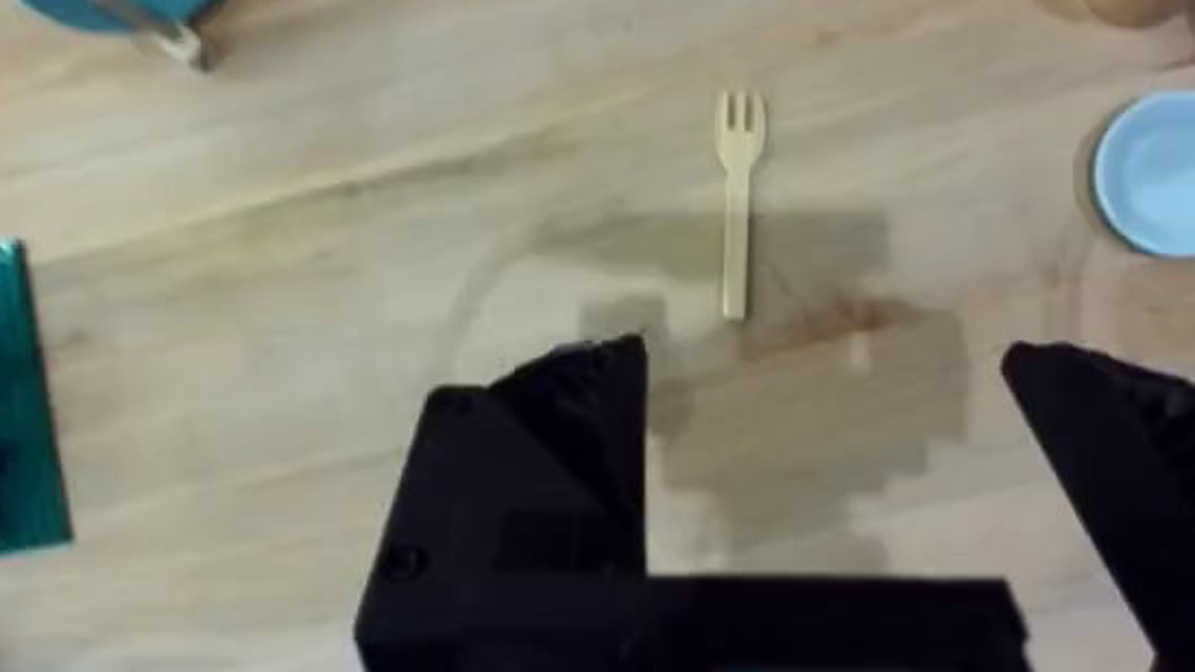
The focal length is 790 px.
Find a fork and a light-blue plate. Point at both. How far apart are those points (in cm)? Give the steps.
Fork: at (738, 103), depth: about 39.9 cm
Light-blue plate: at (1180, 156), depth: about 38.6 cm
Offset in the image plane: about 21.6 cm
Depth offset = 39.9 - 38.6 = 1.3 cm
Total distance = sqrt(offset in the image plane^2 + depth offset^2) = sqrt(21.6^2 + 1.3^2) = 21.6 cm
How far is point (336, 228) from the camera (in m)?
0.41
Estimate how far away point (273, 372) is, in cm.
41.1
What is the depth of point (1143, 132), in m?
0.39
